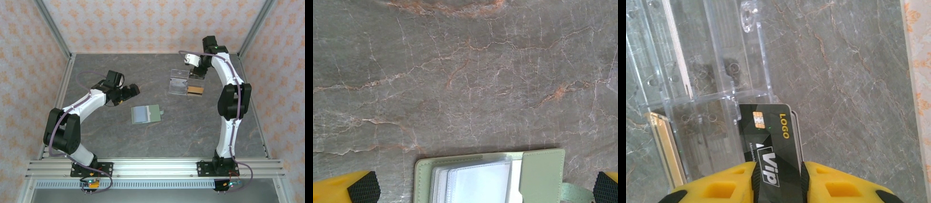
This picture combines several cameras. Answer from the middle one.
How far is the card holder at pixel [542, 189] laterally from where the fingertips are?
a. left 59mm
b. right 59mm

b

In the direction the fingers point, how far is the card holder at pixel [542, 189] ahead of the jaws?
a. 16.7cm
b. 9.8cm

b

